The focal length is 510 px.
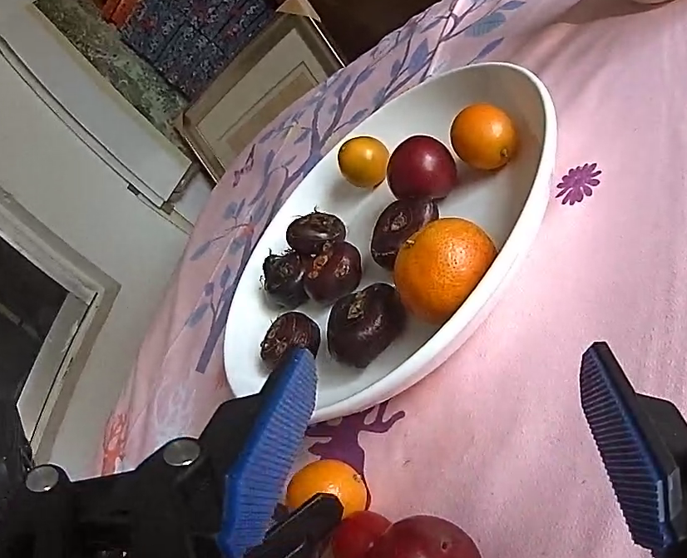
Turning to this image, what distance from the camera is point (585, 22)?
11.61 inches

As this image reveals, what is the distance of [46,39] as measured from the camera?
4.298ft

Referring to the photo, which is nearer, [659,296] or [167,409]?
[659,296]

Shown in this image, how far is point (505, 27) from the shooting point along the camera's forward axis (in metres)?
0.38

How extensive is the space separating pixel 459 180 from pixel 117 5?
1.63 meters

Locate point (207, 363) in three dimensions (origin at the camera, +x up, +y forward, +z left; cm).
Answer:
(-7.7, 44.6, 12.3)

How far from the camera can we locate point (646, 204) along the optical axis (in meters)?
0.19

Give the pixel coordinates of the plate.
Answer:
[514,221]

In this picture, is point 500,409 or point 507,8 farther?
point 507,8

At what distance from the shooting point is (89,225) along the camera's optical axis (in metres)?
1.40

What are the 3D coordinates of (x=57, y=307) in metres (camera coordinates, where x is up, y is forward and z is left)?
(-0.107, 1.388, 0.878)

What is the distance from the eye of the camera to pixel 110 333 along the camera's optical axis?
4.485 feet

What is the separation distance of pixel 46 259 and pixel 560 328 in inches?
60.31

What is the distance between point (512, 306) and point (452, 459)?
0.07m

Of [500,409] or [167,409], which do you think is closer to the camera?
[500,409]

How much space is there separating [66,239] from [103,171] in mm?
245

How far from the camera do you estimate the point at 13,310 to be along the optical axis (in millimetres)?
1297

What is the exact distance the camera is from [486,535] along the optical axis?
0.552 ft
